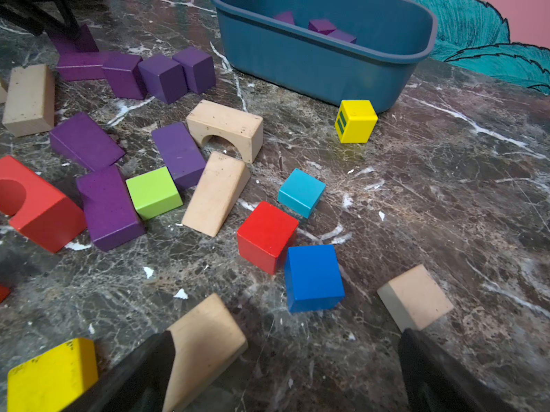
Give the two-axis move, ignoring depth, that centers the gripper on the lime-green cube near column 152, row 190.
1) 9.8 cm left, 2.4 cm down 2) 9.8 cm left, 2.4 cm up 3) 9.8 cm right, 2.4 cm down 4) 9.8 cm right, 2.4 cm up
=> 2
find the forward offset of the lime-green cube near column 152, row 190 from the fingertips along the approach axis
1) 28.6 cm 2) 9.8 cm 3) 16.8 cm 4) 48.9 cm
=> 2
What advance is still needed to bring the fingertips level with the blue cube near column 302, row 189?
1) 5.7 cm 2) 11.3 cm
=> 2
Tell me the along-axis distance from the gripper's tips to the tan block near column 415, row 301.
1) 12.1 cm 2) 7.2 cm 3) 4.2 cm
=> 3
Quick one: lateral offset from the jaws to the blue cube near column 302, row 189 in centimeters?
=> 1.5 cm right
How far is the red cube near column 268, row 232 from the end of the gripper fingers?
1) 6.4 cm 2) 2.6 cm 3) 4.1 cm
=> 1
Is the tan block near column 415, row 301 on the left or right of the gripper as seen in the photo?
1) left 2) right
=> 2
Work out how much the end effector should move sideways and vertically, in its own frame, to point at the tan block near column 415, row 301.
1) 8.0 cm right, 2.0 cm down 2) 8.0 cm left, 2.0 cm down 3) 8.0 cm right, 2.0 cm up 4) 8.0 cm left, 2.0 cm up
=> 1
